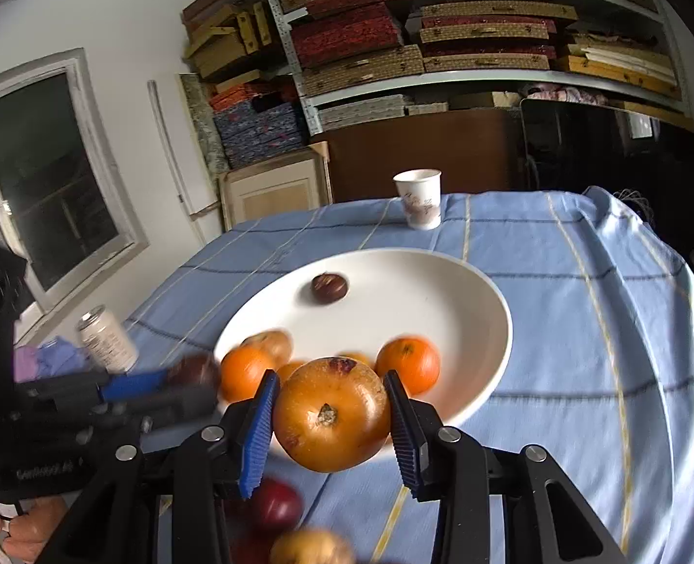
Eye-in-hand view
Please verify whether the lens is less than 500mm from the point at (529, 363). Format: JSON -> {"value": true}
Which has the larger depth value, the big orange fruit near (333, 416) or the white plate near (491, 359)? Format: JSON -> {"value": "white plate"}
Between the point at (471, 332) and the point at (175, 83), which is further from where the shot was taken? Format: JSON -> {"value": "point at (175, 83)"}
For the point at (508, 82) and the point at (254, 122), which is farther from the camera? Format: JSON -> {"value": "point at (254, 122)"}
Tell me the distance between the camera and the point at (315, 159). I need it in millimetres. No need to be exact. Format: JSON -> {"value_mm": 1290}
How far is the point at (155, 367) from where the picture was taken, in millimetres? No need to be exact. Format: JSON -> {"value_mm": 314}
